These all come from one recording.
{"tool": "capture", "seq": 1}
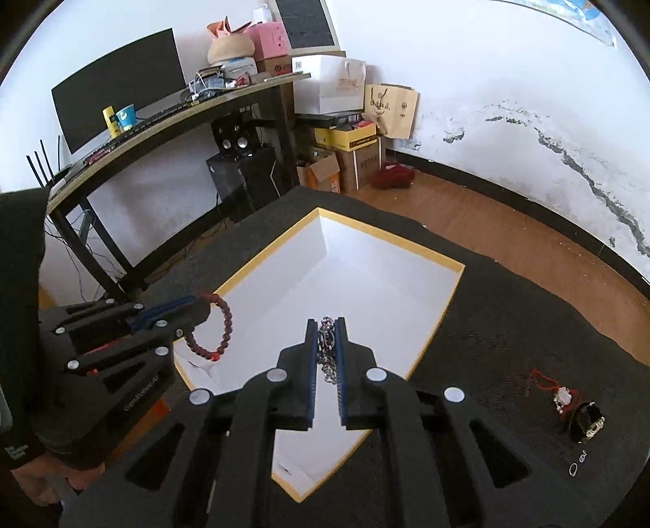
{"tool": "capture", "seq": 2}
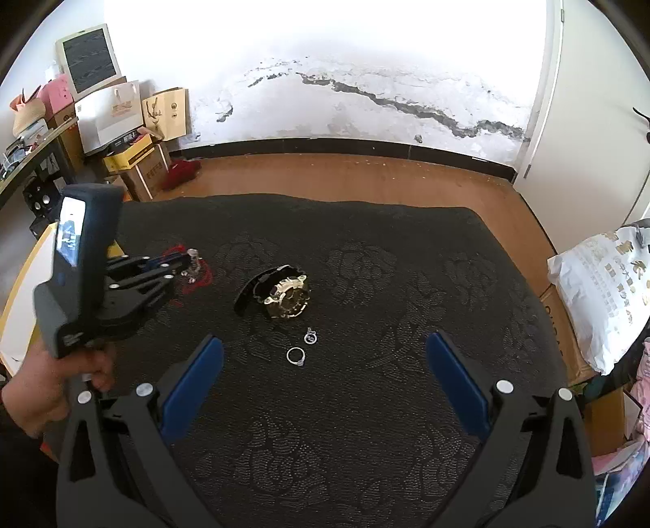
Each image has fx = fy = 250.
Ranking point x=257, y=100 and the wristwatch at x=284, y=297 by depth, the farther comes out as point x=257, y=100.
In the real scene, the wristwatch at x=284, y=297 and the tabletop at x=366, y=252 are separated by 14.2 cm, point to point.
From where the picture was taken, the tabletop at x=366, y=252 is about 34.3 cm away.
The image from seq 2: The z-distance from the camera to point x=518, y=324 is 26.0 cm.
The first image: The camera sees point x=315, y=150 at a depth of 131.0 cm.
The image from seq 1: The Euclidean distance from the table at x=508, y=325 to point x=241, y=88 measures 94.6 cm.
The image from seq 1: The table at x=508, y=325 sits 31.5 cm from the camera.
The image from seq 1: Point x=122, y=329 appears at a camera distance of 11.9 cm.
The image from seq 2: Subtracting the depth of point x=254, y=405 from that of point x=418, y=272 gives 10.4 cm.
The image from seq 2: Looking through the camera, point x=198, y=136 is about 139.4 cm away.
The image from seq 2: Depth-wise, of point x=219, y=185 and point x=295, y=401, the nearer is point x=295, y=401.
